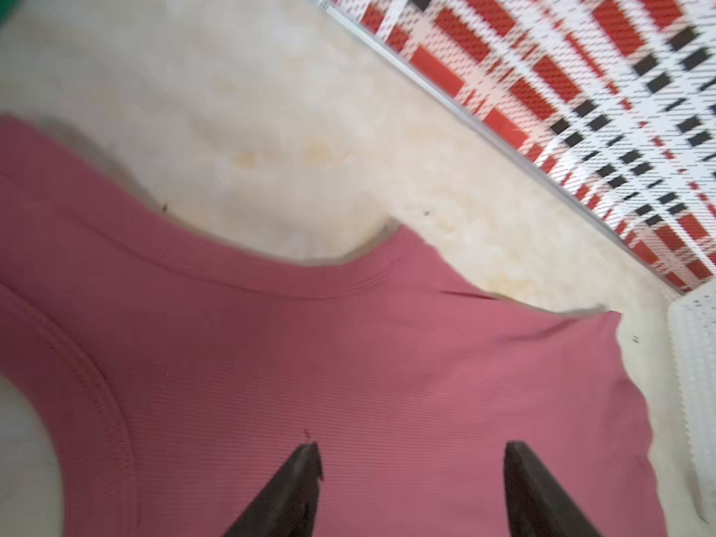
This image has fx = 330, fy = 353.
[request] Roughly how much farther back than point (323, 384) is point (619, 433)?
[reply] Roughly 10.7 cm.
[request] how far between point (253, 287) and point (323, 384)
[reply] Close to 6.1 cm.
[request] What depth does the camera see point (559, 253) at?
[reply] 35.2 cm.
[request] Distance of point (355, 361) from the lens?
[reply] The depth is 19.8 cm.
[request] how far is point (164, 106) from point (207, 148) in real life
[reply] Around 2.8 cm, point to point.
